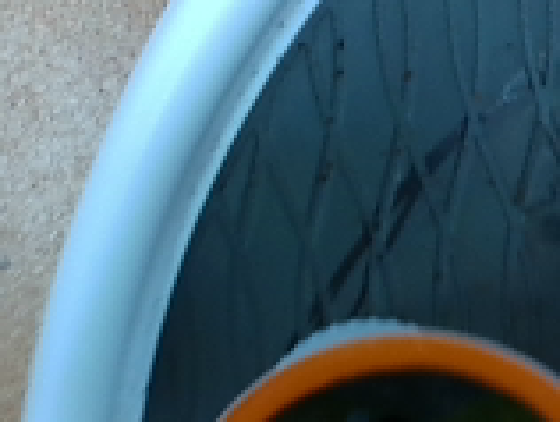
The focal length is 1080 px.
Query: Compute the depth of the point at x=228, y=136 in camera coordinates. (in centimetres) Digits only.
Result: 15.4
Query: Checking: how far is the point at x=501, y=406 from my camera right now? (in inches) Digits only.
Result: 4.5
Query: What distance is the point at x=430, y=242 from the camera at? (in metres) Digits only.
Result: 0.156
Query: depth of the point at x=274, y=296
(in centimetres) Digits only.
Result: 15.7
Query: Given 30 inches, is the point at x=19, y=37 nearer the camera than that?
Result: yes
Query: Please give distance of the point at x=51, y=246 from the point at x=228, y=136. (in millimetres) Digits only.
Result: 195
